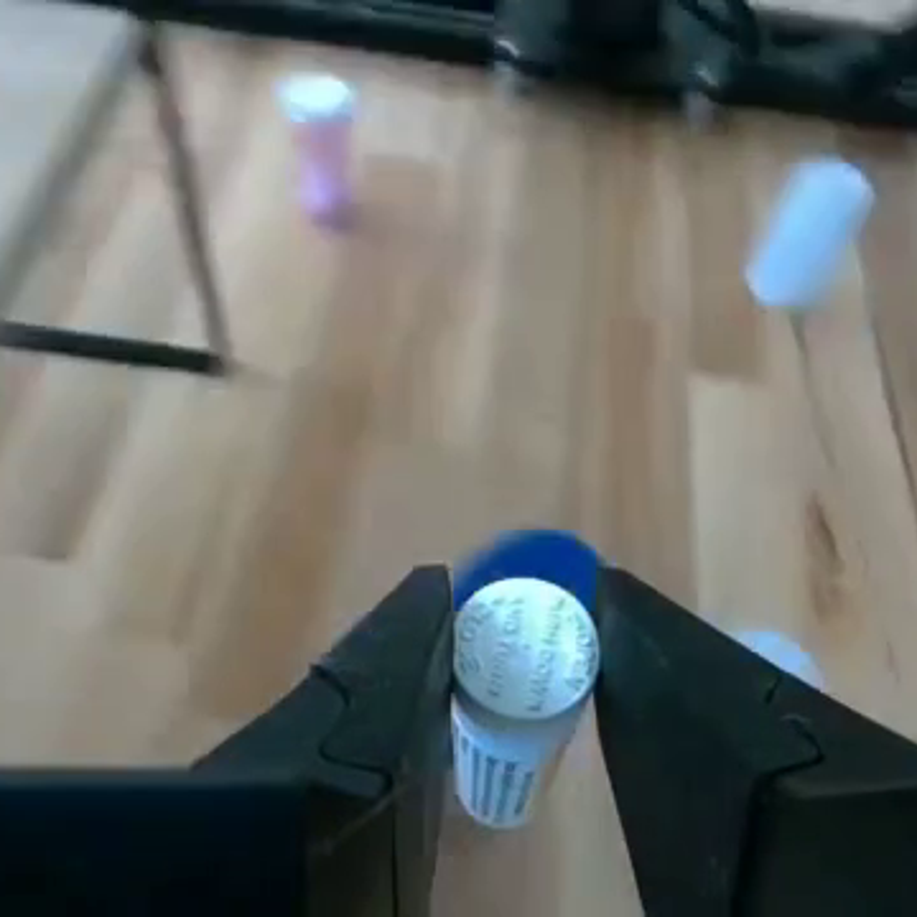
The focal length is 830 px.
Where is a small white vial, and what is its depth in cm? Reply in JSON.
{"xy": [824, 205], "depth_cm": 34.3}
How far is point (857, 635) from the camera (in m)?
0.301
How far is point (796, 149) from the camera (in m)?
0.455
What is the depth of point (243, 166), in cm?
41.3
